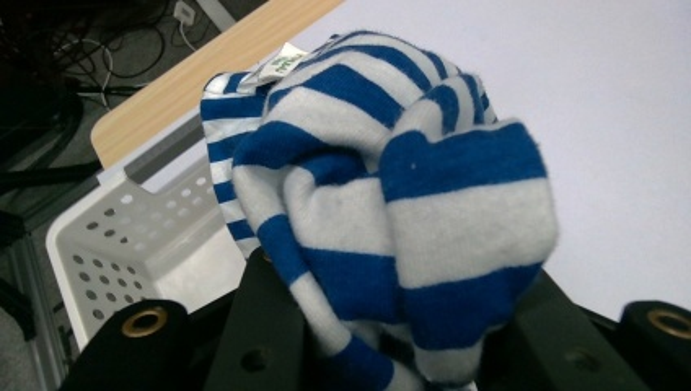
The range from the camera to the basket seen at (106, 245) is 26.8 cm.
The depth of the striped cloth seen at (391, 188) is 5.5 cm.
Taking depth into account, the basket seen at (106, 245) and the surface at (367, 118) are 28.0 cm apart.
The vector from the striped cloth seen at (391, 188) to the surface at (367, 92) has a length of 2.3 cm.
From the surface at (641, 95) to the surface at (652, 145) it is 4.6 cm.
